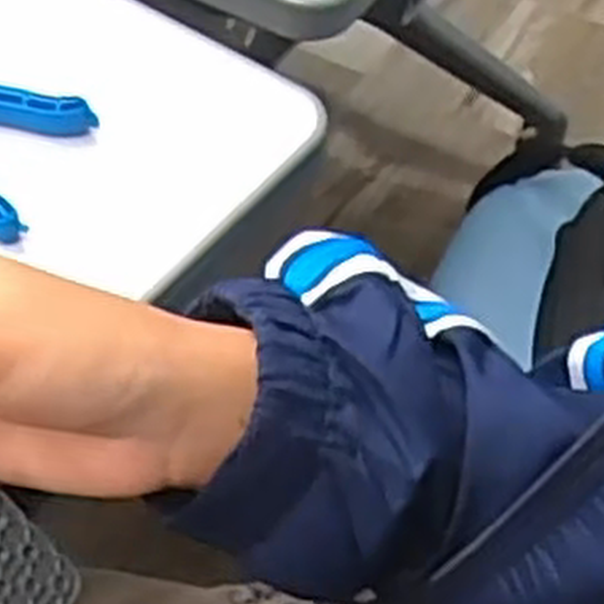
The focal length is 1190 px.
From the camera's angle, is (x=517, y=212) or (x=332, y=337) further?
(x=517, y=212)

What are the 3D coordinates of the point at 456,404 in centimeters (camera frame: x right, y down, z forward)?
(4.6, 3.0, 36.0)

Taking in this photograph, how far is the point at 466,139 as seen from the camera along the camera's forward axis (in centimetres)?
136.7

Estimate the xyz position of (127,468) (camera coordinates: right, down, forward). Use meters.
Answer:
(-0.048, 0.046, 0.327)

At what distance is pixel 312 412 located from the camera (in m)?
0.332

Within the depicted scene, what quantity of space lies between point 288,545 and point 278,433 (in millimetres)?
40

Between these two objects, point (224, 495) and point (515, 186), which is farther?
point (515, 186)

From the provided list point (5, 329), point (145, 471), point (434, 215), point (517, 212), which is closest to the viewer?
point (5, 329)

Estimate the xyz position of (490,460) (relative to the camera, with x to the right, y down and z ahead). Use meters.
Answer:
(0.055, 0.046, 0.358)

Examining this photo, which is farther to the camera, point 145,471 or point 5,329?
point 145,471

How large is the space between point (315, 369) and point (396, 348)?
2.6cm

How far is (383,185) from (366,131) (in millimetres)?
76

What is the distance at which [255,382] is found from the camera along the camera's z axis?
326 millimetres

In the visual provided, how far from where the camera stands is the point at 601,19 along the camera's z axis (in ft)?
5.008

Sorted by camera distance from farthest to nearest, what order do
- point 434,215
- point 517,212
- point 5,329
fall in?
point 434,215 > point 517,212 > point 5,329

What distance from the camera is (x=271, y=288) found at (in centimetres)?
35.8

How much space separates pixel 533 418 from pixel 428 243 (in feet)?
3.143

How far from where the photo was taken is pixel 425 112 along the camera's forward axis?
137.5 cm

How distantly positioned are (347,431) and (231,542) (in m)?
0.049

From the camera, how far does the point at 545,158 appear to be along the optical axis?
0.809 meters

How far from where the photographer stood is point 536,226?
0.805 meters

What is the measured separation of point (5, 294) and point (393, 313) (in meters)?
0.113

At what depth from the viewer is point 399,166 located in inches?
53.46
